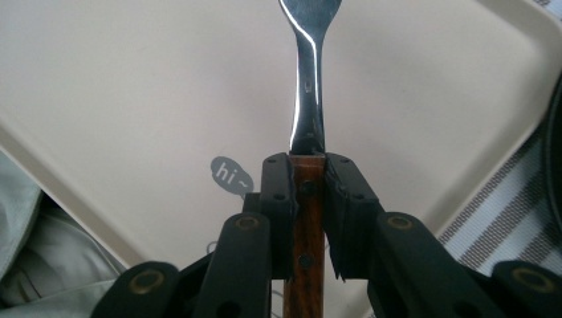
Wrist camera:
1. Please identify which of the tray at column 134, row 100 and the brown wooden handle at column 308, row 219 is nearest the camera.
The brown wooden handle.
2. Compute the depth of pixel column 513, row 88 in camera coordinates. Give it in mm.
~166 millimetres.
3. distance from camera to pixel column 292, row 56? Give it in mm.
~181 millimetres.
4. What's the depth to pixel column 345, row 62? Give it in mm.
~177 millimetres.
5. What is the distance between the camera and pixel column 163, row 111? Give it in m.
~0.190 metres.
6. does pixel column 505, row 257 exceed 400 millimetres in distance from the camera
No.
